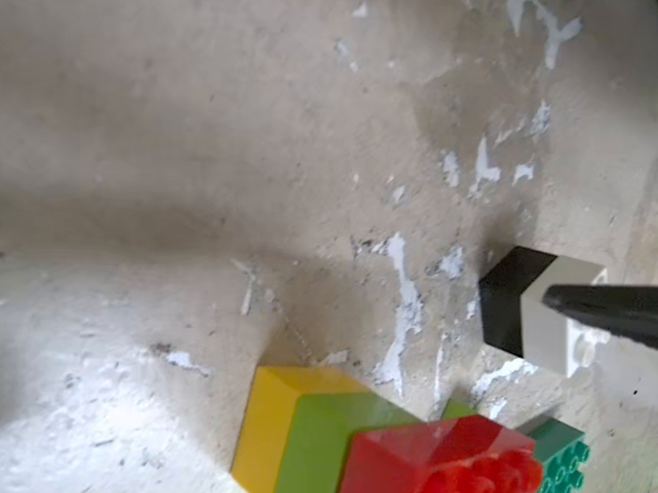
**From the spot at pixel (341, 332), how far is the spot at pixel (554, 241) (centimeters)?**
Approximately 14.3 cm.

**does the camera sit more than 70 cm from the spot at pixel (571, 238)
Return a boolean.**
False

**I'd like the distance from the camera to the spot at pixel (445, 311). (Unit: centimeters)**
Roughly 21.1 cm from the viewpoint.

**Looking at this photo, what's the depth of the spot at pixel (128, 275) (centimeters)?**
About 12.2 cm.

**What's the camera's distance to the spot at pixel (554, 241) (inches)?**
About 10.4 in from the camera.

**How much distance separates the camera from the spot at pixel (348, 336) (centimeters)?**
Approximately 17.6 cm.

